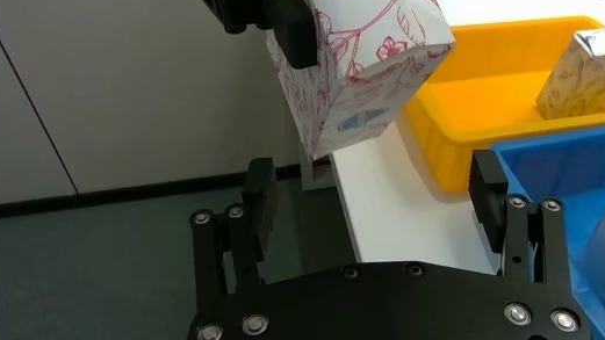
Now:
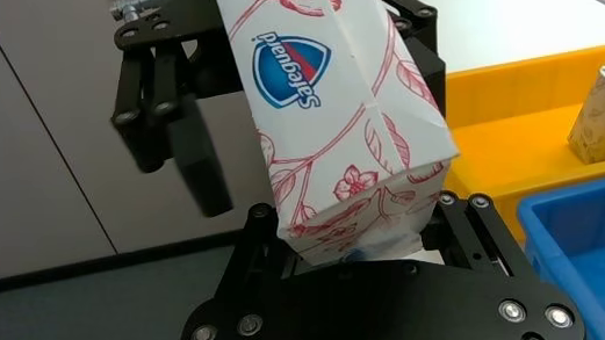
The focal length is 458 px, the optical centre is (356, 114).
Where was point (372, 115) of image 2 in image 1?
[401, 4]
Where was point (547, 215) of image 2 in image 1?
[514, 160]
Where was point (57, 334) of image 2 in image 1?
[14, 269]
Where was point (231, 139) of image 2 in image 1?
[203, 86]
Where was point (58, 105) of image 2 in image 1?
[22, 36]
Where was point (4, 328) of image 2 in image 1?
out of view
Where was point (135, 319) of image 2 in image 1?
[95, 258]
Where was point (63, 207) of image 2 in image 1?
[23, 142]
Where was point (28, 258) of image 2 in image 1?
out of view
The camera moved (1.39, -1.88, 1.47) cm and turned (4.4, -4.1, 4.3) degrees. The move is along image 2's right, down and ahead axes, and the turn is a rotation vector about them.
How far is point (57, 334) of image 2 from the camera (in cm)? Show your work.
In image 1: (14, 269)
Lens distortion: small
Without the rotation = (14, 269) rotated by (-4.4, 4.1, -4.3) degrees = (66, 325)
Shift in x = 66 − 57 = 9 px, too small to triangulate
Depth by eye ≈ 114.8 cm
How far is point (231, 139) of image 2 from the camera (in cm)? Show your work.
In image 1: (203, 86)
Lens distortion: small
Without the rotation = (203, 86) rotated by (-4.4, 4.1, -4.3) degrees = (238, 131)
Shift in y = 131 − 139 = -8 px, too small to triangulate
Depth by eye ≈ 111.2 cm
